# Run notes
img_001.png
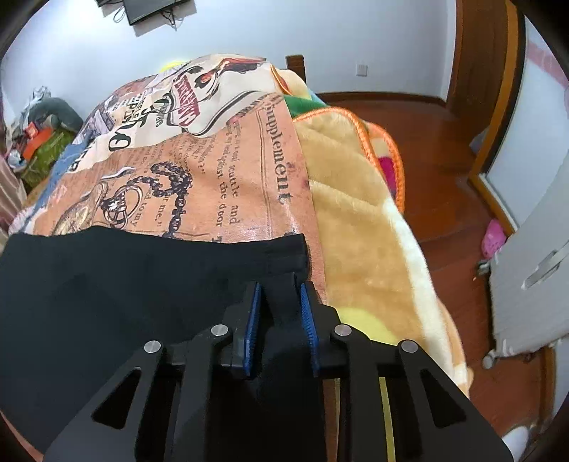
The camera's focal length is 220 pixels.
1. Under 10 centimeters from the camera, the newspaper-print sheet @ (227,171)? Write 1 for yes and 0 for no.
0
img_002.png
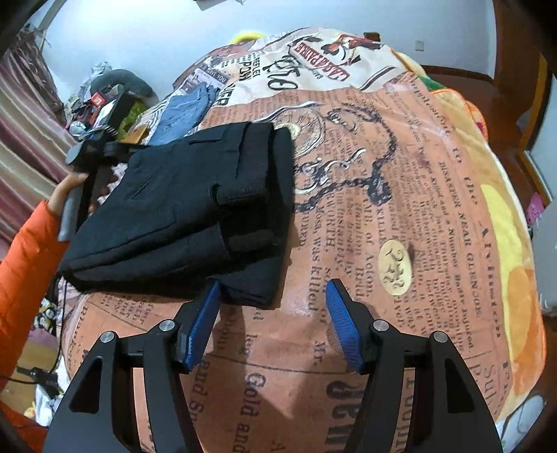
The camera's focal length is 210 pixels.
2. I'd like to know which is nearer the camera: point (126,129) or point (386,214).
Point (386,214).
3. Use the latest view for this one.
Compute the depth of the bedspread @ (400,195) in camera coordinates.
17.3 centimeters.
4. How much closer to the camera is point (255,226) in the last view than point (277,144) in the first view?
7.4 centimeters.
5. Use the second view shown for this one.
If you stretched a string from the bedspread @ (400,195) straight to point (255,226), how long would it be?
14.0 centimeters.
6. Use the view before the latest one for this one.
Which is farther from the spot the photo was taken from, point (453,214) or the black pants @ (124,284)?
Point (453,214).
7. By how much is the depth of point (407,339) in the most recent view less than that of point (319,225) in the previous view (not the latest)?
9.3 centimeters.
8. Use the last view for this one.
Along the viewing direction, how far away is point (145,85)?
119.5 centimeters.
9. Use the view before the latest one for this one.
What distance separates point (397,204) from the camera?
19.6 centimeters.
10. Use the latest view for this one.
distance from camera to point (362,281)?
13.6 centimeters.
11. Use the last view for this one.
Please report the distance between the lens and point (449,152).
18.7 centimeters.
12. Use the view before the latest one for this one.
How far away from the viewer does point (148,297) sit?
12.6 centimeters.
